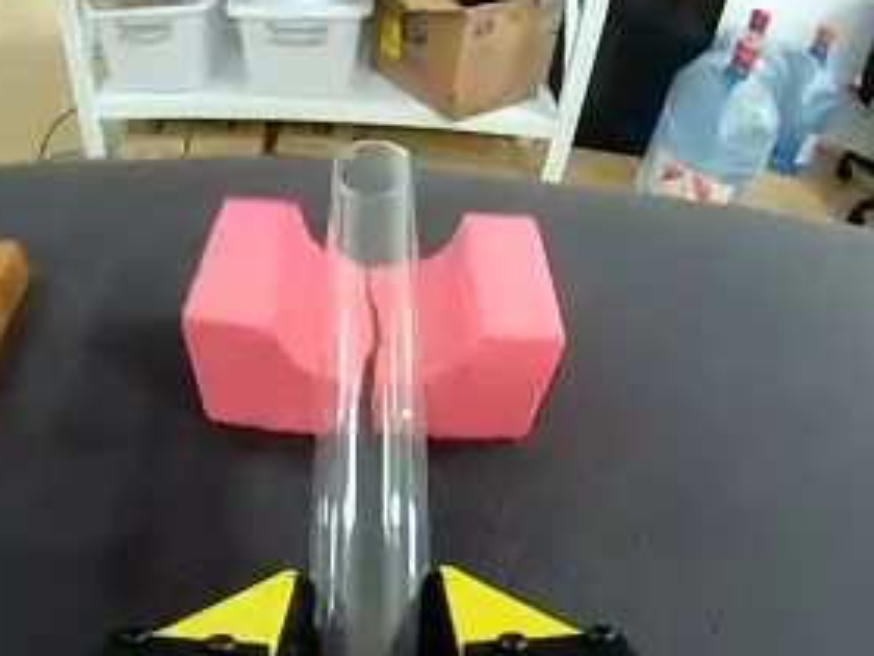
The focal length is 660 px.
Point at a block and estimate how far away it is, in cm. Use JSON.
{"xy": [257, 310], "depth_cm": 14.0}
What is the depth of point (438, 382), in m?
0.150
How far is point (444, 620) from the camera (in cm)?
9.2
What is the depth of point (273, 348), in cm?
14.1
